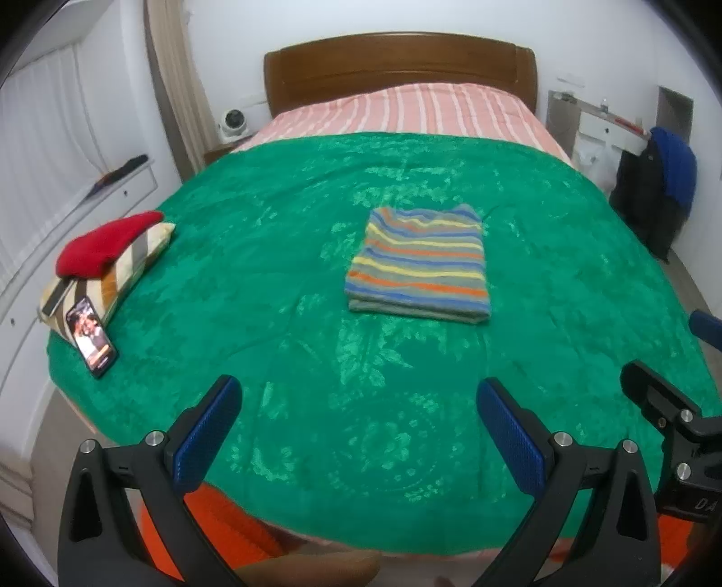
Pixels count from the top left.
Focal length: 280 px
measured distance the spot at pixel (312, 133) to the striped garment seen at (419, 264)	107.4 centimeters
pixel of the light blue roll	not visible
